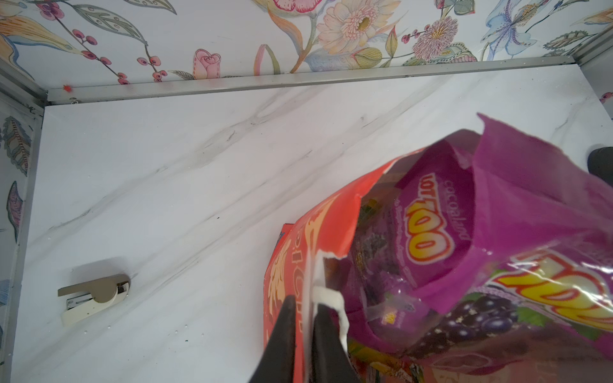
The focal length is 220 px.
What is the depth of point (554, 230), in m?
0.070
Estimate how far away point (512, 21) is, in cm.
44.5
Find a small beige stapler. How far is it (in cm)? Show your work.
Location: (107, 290)
Endpoints: (90, 281), (98, 311)
Apparent size = sqrt((98 - 90)**2 + (311 - 281)**2) = 31 px
True size ~ 3.4 cm
Depth = focal length * true size / apparent size = 220 * 3.4 / 31 = 24.1 cm
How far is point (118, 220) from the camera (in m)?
0.296
